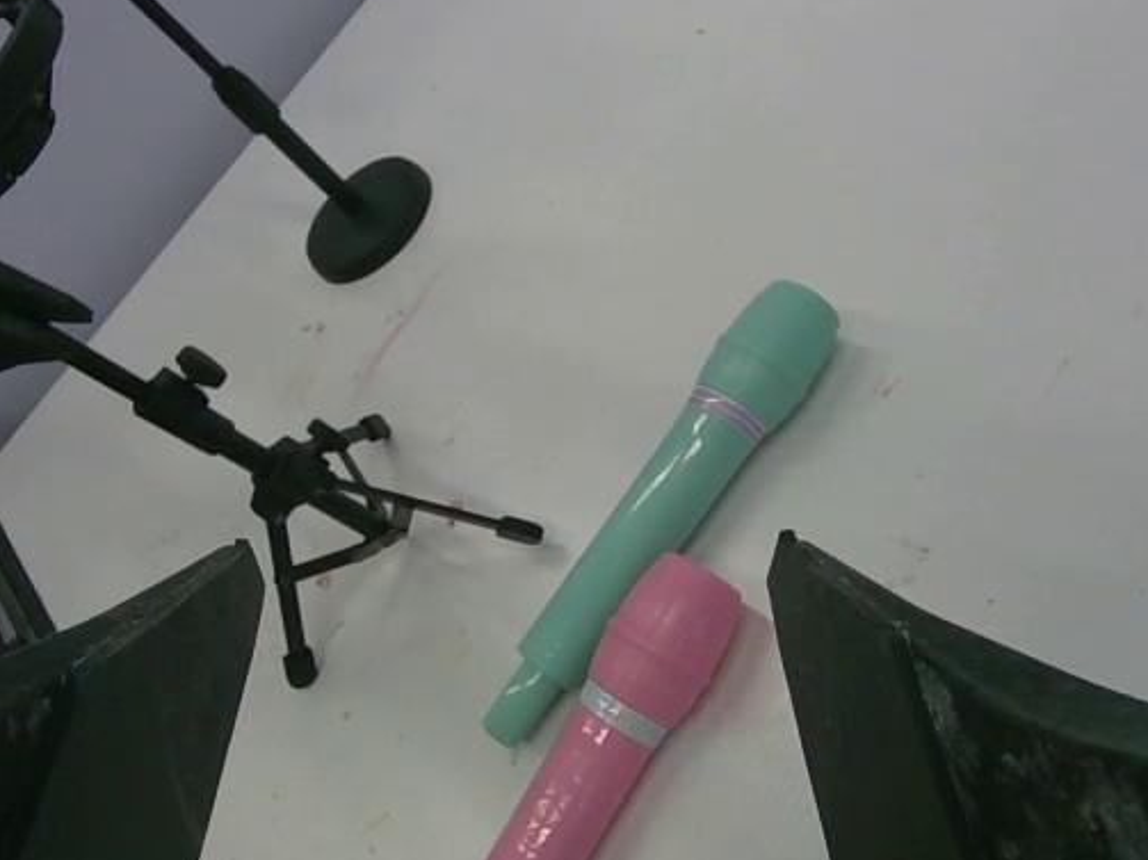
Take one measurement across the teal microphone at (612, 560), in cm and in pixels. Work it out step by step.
Actual size ≈ 23.2 cm
Endpoints: (485, 724), (818, 295)
Size in the image = √((818 - 485)² + (724 - 295)²) = 543 px
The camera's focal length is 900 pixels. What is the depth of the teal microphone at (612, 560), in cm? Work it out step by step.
Distance = focal length · actual size / size in the image = 900 · 23.2 / 543 = 38.5 cm
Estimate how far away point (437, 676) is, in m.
0.438
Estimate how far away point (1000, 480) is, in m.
0.343
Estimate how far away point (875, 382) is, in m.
0.392
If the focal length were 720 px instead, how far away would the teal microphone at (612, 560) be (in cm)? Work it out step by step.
Distance = focal length · actual size / size in the image = 720 · 23.2 / 543 = 30.8 cm
